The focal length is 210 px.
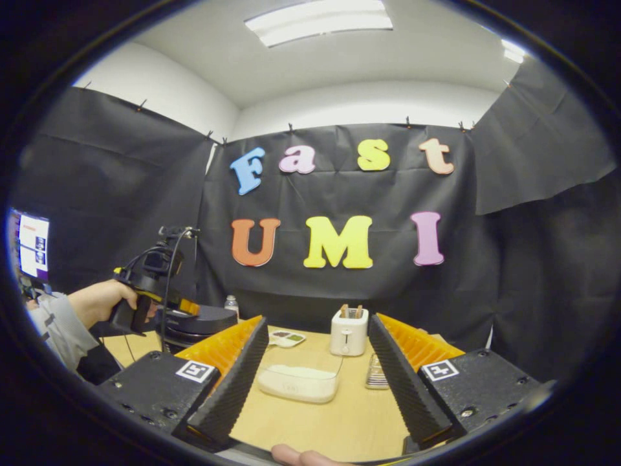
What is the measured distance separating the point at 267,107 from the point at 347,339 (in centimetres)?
290.8

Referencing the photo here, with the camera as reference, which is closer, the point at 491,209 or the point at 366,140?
the point at 491,209

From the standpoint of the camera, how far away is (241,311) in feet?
3.51

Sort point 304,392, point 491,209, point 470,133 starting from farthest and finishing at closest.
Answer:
point 470,133
point 491,209
point 304,392

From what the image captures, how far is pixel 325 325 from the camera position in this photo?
976mm

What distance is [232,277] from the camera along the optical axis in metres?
1.13

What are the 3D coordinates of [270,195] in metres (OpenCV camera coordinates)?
(-0.243, -0.258, 1.235)

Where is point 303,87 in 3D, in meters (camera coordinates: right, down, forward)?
(-0.118, -2.215, 2.116)

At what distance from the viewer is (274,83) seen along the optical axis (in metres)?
2.04

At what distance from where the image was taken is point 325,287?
1.03m

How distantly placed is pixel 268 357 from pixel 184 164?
137.0 centimetres

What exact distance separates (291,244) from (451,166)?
112.2cm

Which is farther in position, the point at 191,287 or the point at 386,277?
the point at 191,287

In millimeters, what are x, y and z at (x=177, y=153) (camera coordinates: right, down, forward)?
(-905, -614, 1098)

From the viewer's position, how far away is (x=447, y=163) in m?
1.02

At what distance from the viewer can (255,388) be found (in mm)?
356

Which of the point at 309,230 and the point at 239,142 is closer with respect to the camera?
the point at 309,230

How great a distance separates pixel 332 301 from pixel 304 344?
344mm

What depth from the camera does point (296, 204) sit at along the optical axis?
1190 millimetres

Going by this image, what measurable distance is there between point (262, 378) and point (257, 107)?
313.1 cm

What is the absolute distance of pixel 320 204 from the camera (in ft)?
3.82

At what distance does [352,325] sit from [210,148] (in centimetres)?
162.9

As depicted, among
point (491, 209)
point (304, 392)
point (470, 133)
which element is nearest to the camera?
point (304, 392)
